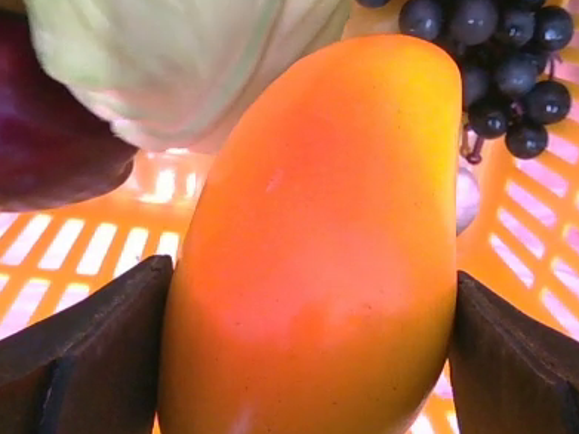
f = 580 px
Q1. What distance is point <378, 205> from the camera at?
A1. 116 mm

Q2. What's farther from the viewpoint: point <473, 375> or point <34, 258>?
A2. point <34, 258>

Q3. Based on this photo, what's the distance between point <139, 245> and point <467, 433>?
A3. 180 mm

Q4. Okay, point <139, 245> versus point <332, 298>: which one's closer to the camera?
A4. point <332, 298>

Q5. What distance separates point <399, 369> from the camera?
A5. 111 mm

